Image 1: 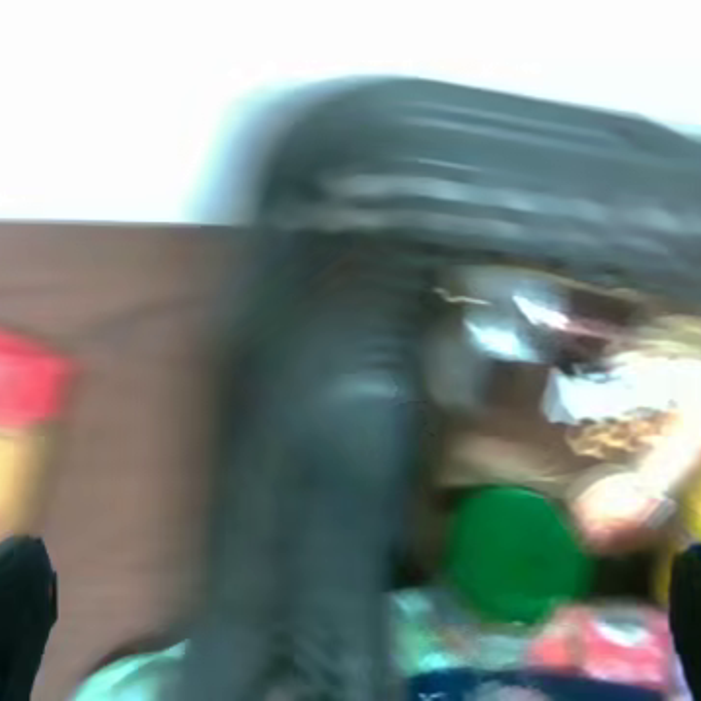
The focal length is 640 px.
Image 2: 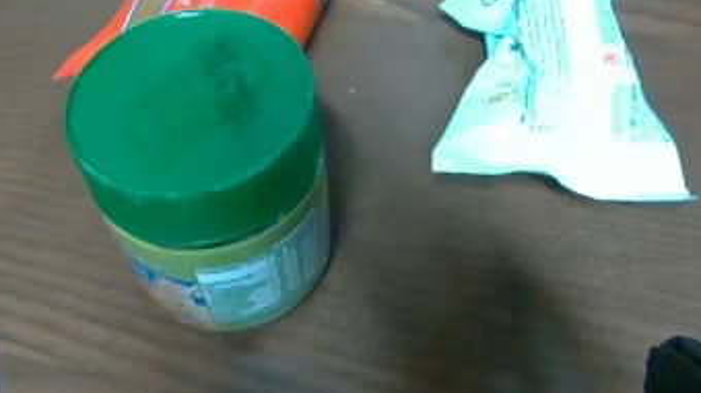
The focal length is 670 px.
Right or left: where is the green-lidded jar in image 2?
Left
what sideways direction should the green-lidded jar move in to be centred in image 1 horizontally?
Left
